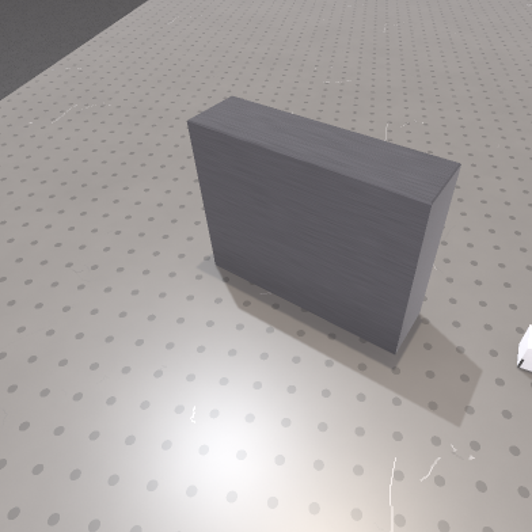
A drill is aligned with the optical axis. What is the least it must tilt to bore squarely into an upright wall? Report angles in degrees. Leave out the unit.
45
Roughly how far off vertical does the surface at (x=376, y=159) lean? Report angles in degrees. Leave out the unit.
90
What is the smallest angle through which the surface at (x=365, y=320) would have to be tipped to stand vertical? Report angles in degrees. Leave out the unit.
0
